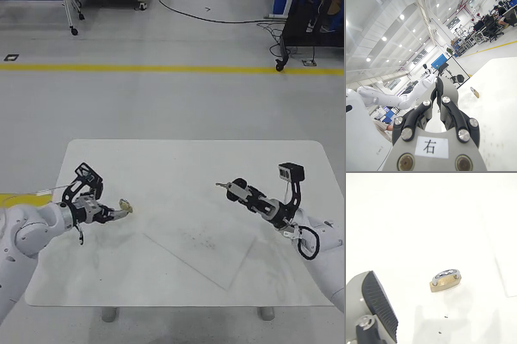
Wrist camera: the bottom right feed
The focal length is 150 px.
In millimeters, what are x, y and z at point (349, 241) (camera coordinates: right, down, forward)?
(-133, -27, 279)

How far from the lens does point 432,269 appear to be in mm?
251

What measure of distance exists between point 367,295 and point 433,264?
16.3cm

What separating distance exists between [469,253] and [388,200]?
18.0 centimetres

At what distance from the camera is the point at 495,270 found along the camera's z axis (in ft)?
0.797

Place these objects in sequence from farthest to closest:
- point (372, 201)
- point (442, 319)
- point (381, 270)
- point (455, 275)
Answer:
1. point (372, 201)
2. point (381, 270)
3. point (442, 319)
4. point (455, 275)

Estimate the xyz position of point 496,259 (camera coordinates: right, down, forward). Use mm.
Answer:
(111, 1, 250)

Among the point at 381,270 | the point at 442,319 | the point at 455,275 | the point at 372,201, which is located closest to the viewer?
the point at 455,275

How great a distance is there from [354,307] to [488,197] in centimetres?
30.4

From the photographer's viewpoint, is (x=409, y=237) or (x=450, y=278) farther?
(x=409, y=237)

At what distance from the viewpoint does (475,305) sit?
223 mm

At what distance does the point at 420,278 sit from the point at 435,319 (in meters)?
0.067

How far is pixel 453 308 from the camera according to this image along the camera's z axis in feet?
0.734

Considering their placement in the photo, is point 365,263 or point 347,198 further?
point 347,198

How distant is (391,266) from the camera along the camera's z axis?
257 millimetres

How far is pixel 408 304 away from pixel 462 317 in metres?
0.083

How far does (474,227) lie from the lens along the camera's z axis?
278 millimetres

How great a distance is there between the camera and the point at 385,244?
27.3 centimetres

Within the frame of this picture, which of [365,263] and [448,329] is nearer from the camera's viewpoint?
[448,329]

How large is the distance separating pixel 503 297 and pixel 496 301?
14mm

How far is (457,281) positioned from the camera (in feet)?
0.734

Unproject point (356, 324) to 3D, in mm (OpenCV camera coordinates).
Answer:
(-40, 35, 83)

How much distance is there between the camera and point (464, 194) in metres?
0.308
